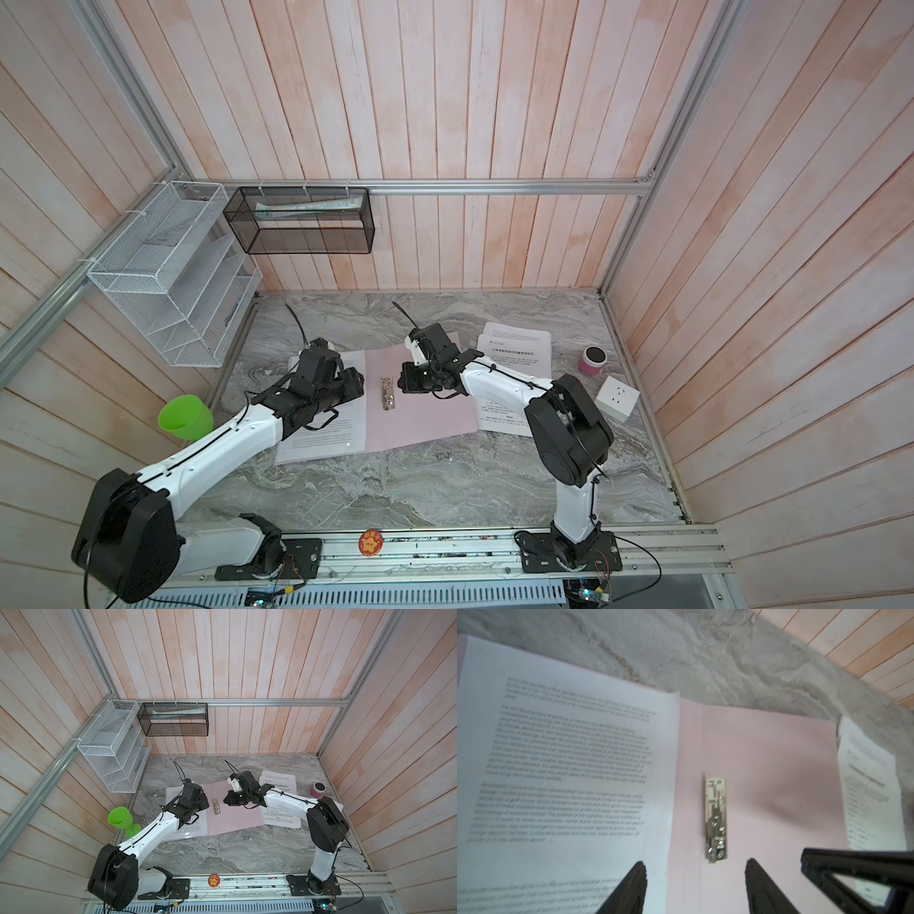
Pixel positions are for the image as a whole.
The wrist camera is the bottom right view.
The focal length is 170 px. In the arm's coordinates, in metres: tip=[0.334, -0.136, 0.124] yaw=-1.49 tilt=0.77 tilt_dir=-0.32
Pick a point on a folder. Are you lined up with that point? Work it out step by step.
Folder: pixel (774, 770)
Where the gripper would land if lowered straight down: (657, 841)
Error right in the picture ≈ 0.185 m
Error up in the picture ≈ 0.090 m
Picture right, in the arm's axes = (cos(yaw), sin(yaw)) = (cos(-1.49), sin(-1.49)) = (0.081, -0.997)
Picture up, in the arm's axes = (-sin(yaw), cos(yaw)) = (0.997, 0.081)
Move = error right × picture right + error up × picture up = 0.185 × (0.081, -0.997) + 0.090 × (0.997, 0.081) = (0.105, -0.177) m
Goal = tip + move = (0.334, -0.136) + (0.105, -0.177) = (0.439, -0.313) m
Distance to move = √(0.105² + (-0.177)²) = 0.206 m
Lined up (within 0.02 m)? 0.206 ≥ 0.02, so no
